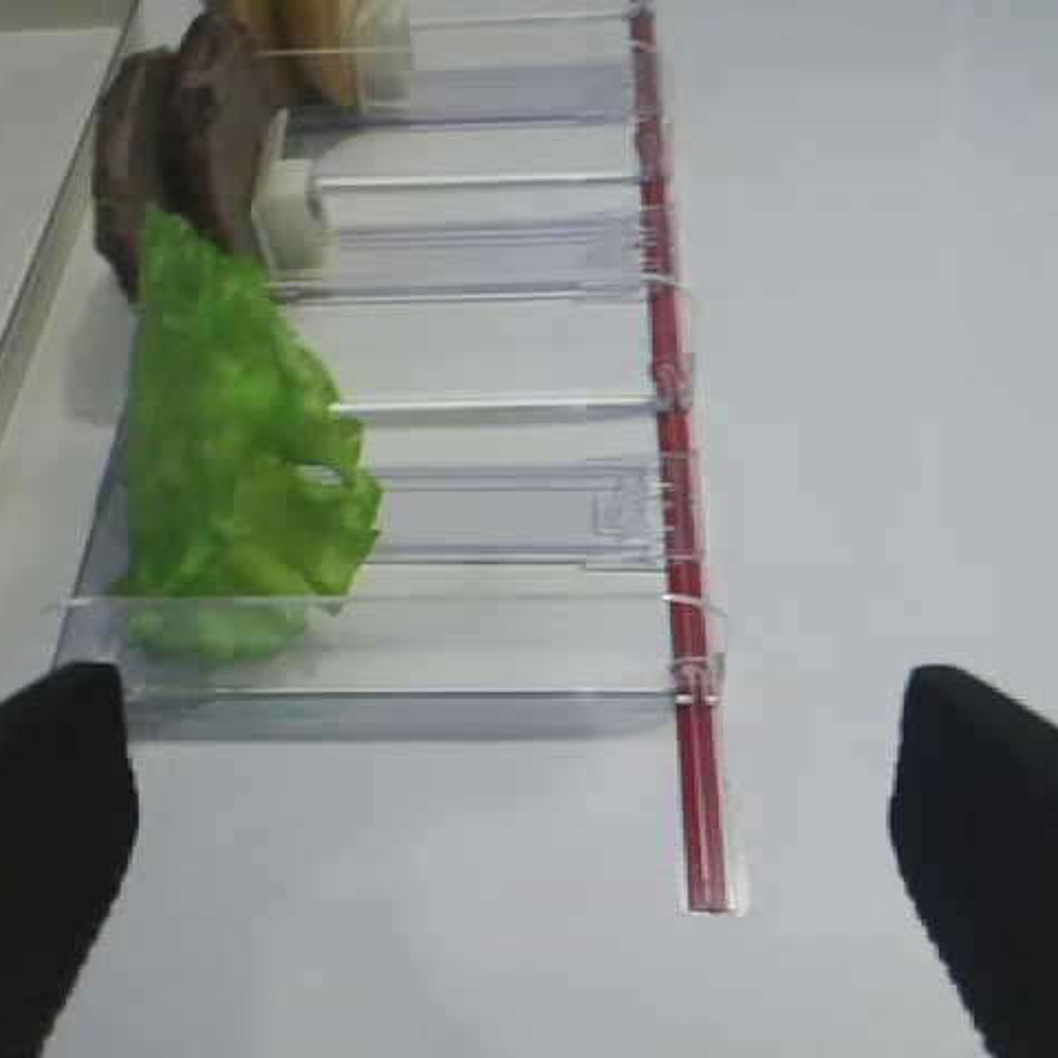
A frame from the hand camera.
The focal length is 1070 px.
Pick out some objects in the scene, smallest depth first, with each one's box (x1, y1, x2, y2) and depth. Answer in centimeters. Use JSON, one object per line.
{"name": "green lettuce leaf", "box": [110, 207, 381, 666], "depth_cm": 28.3}
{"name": "brown burger patty", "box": [93, 48, 181, 300], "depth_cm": 31.6}
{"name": "brown burger patty", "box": [165, 11, 278, 260], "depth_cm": 33.7}

